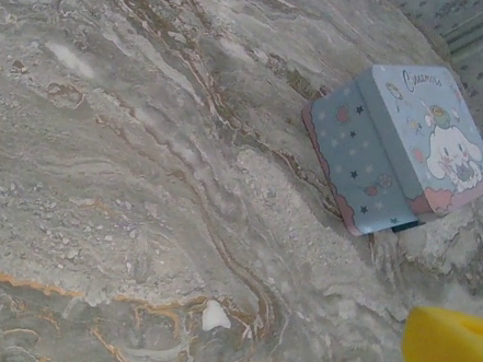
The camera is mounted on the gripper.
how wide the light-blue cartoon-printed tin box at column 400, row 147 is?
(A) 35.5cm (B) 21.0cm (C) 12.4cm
C
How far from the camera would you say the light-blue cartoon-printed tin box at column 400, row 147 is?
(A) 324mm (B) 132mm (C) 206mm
A
